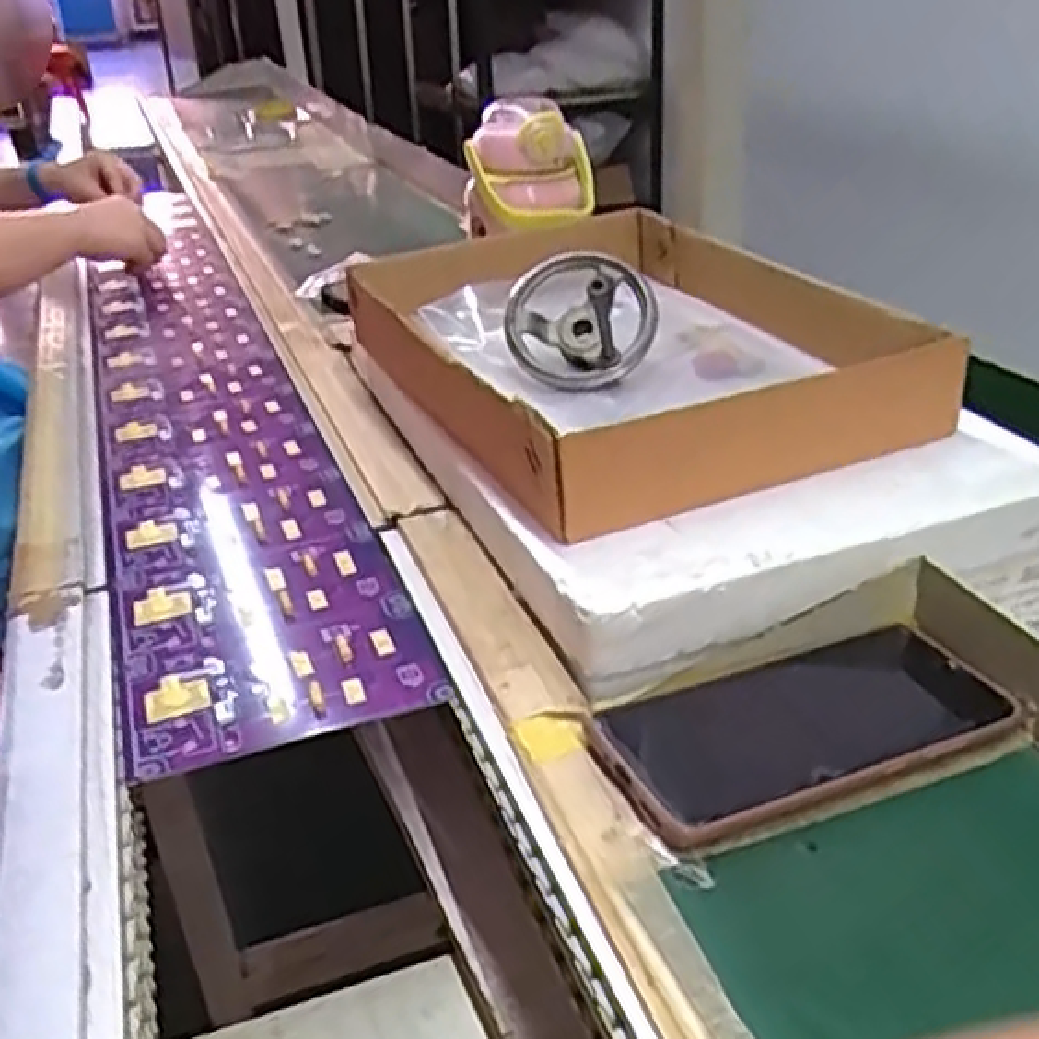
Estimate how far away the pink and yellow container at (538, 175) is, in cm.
85.4
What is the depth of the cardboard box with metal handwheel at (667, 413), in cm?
66.9
